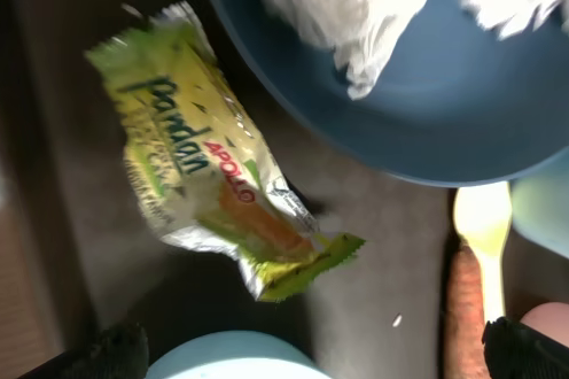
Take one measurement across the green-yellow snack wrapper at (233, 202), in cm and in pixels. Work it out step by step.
True size ≈ 11.6 cm
Endpoints: (112, 39), (299, 291)
Size in the image = sqrt((299 - 112)^2 + (291 - 39)^2) = 314 px
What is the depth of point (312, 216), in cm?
18.0
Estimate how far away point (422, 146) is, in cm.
16.2
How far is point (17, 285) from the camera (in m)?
0.152
